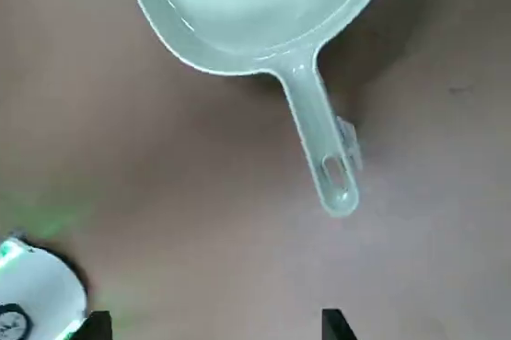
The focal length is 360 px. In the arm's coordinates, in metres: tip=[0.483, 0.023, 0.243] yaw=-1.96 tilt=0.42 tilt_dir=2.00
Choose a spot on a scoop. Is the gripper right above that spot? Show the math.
Scoop: at (231, 19)
Spot straight below the gripper: (300, 148)
Error right in the picture ≈ -0.072 m
Error up in the picture ≈ 0.123 m
Picture right, in the arm's axes = (cos(yaw), sin(yaw)) = (cos(-1.96), sin(-1.96)) = (-0.379, -0.925)
Picture up, in the arm's axes = (-sin(yaw), cos(yaw)) = (0.925, -0.379)
Move = error right · picture right + error up · picture up = -0.072 · (-0.379, -0.925) + 0.123 · (0.925, -0.379) = (0.141, 0.020) m
Target = tip + move = (0.483, 0.023) + (0.141, 0.020) = (0.624, 0.043) m
Distance to move = √(0.141² + 0.020²) = 0.142 m
Lined up (within 0.02 m)? 0.142 ≥ 0.02, so no
